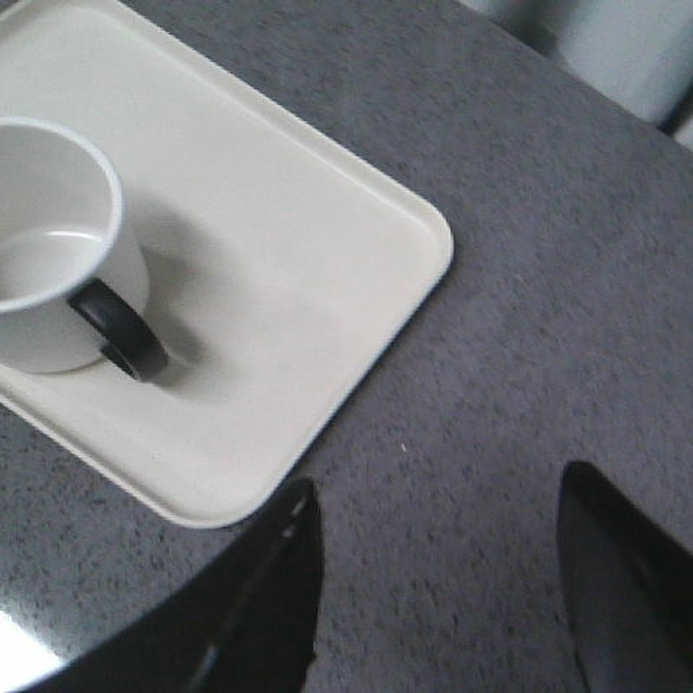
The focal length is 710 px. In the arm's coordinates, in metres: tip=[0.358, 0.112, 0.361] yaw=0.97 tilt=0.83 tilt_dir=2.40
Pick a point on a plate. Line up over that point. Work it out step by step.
Plate: pixel (309, 246)
Spot straight below the gripper: (372, 631)
Error right in the picture: about -0.042 m
Error up in the picture: about 0.201 m
Picture right, in the arm's axes = (cos(yaw), sin(yaw)) = (cos(0.97), sin(0.97)) = (0.565, 0.825)
Picture up, in the arm's axes = (-sin(yaw), cos(yaw)) = (-0.825, 0.565)
Move = error right * picture right + error up * picture up = -0.042 * (0.565, 0.825) + 0.201 * (-0.825, 0.565) = (-0.190, 0.079) m
Target = tip + move = (0.358, 0.112) + (-0.190, 0.079) = (0.168, 0.191) m
Distance to move = sqrt((-0.190)^2 + 0.079^2) = 0.206 m
Lined up before moving (within 0.02 m)? 0.206 >= 0.02, so no
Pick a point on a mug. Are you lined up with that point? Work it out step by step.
Mug: pixel (44, 246)
Spot straight below the gripper: (372, 631)
Error right in the picture: about -0.180 m
Error up in the picture: about 0.188 m
Picture right, in the arm's axes = (cos(yaw), sin(yaw)) = (cos(0.97), sin(0.97)) = (0.565, 0.825)
Picture up, in the arm's axes = (-sin(yaw), cos(yaw)) = (-0.825, 0.565)
Move = error right * picture right + error up * picture up = -0.180 * (0.565, 0.825) + 0.188 * (-0.825, 0.565) = (-0.257, -0.042) m
Target = tip + move = (0.358, 0.112) + (-0.257, -0.042) = (0.101, 0.070) m
Distance to move = sqrt((-0.257)^2 + (-0.042)^2) = 0.260 m
Lined up (within 0.02 m)? 0.260 >= 0.02, so no
